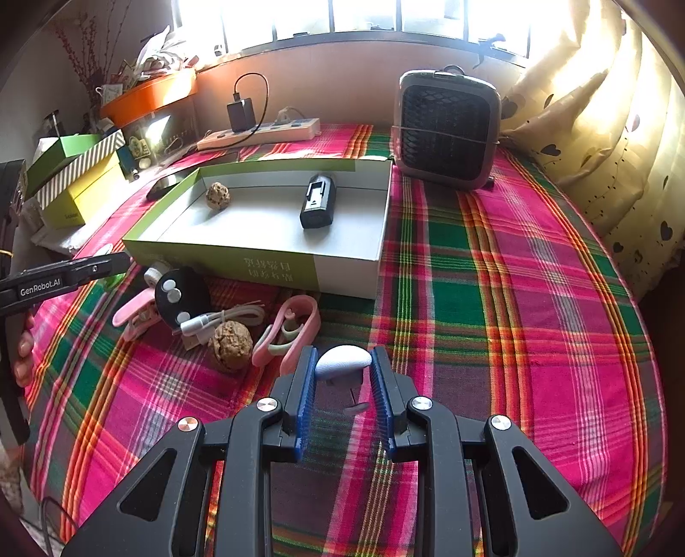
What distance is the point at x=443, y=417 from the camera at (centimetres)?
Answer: 7.0 centimetres
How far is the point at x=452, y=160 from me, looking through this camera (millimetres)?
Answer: 239 millimetres
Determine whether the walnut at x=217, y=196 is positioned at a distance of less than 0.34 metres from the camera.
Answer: yes
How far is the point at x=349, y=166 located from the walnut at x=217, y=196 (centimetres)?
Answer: 14.0 centimetres
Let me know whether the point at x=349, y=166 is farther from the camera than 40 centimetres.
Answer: no
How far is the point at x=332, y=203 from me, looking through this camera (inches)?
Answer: 9.1 inches
